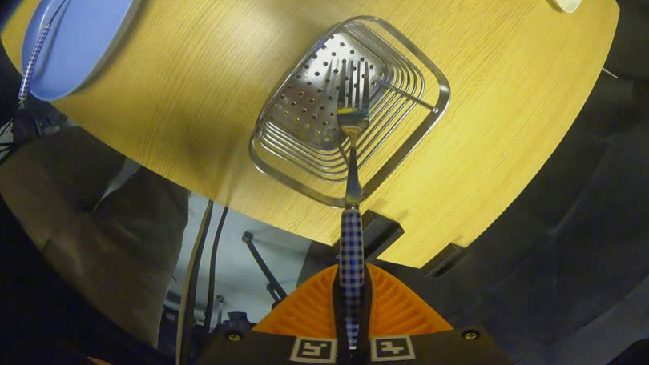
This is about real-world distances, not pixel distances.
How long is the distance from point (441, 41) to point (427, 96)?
6.5 cm

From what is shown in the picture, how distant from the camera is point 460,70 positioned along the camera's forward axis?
21.0 cm

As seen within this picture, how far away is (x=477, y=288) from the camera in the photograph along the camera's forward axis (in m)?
0.38

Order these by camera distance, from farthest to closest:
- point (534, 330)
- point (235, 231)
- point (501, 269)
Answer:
1. point (235, 231)
2. point (501, 269)
3. point (534, 330)

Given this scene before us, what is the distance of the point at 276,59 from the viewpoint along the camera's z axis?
193 millimetres

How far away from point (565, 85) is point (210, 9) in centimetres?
44.1

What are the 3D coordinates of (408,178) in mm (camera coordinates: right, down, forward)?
(93, -5, 282)

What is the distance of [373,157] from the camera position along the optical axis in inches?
10.22

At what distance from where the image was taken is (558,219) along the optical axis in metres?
0.31

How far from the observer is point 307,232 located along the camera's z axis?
31.2 centimetres

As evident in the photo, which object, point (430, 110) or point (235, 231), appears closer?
point (430, 110)

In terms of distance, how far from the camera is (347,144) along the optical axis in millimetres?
243

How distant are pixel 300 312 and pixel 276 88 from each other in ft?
0.61

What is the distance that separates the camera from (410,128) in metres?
0.24

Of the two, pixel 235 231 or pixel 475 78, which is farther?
pixel 235 231

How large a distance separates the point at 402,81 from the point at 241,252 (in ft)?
3.82

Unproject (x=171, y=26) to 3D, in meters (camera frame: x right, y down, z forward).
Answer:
(-0.139, -0.149, 0.158)

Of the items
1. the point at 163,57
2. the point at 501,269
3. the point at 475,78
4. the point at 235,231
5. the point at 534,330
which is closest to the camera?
the point at 163,57

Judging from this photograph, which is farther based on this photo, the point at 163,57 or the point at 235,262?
the point at 235,262

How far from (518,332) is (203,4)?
63.8 cm

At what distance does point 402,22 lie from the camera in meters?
0.18

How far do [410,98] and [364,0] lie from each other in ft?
0.37

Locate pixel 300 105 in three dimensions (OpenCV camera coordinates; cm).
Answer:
(-2.2, -7.7, 21.9)
